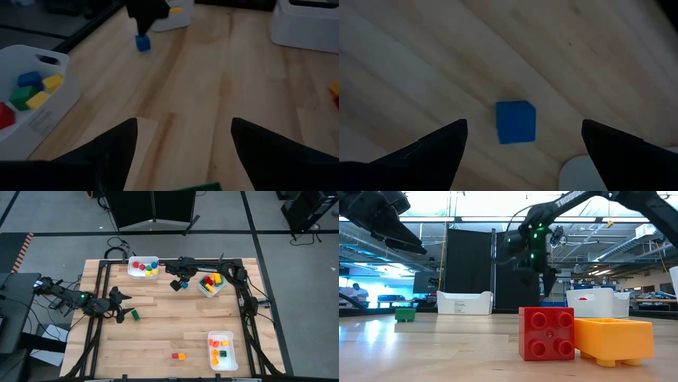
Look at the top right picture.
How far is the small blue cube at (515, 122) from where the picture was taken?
13.9 centimetres

